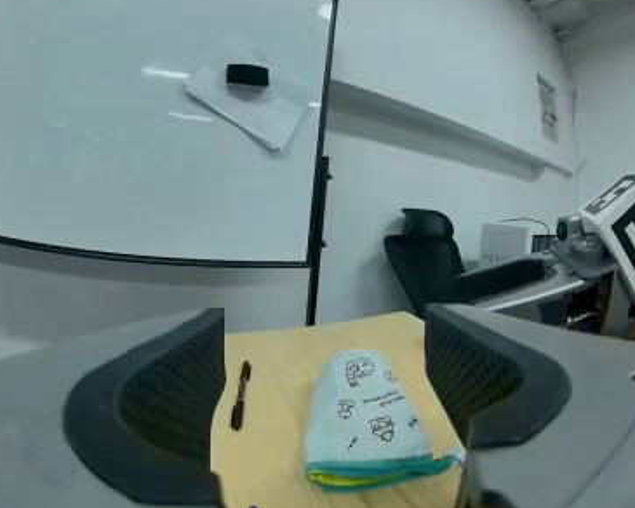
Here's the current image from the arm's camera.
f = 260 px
**Question:** Please report the distance between the lens and the surface at column 164, row 206. Tell me briefly.
**Answer:** That's 58.2cm.

**Question:** is the camera less than 200cm away from the surface at column 352, row 93
(yes/no)
**Answer:** yes

**Question:** Let me know the depth of the pouch seen at column 360, row 421. Tell me briefly.
**Answer:** It's roughly 28.1cm from the lens.

**Question:** the depth at the surface at column 496, row 145? Tell me briefly.
**Answer:** That's 133.5cm.

**Question:** Taking the surface at column 141, row 199 as the closer one, how much farther is the surface at column 394, row 209? Tell me briefly.
**Answer:** The gap is 64.0cm.

